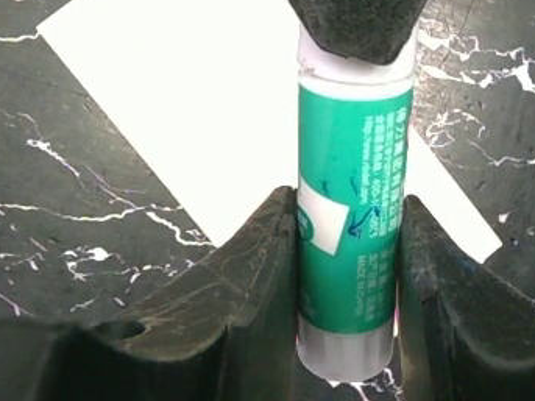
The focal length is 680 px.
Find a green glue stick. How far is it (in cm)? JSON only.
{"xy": [353, 120], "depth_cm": 10.6}
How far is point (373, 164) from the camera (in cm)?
11.0
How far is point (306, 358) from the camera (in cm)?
12.8
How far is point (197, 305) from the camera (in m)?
0.083
